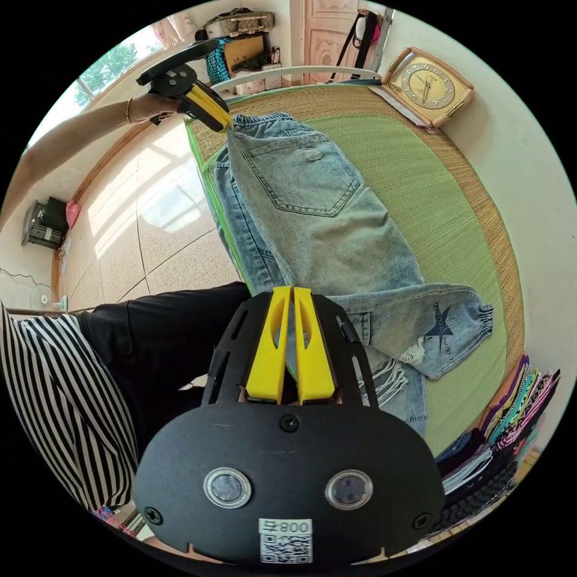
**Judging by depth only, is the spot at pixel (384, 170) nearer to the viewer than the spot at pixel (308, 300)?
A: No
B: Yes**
A: No

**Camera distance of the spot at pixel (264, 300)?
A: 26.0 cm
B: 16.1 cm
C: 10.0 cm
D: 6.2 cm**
C: 10.0 cm

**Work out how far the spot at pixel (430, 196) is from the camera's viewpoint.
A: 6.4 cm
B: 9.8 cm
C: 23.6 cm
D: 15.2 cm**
C: 23.6 cm

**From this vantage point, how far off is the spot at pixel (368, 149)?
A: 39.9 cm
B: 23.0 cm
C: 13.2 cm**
B: 23.0 cm

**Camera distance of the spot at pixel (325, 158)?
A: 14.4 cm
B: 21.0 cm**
B: 21.0 cm

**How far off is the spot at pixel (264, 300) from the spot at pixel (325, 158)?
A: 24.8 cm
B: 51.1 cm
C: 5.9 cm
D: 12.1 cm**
A: 24.8 cm

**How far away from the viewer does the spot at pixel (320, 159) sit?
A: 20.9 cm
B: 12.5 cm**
A: 20.9 cm

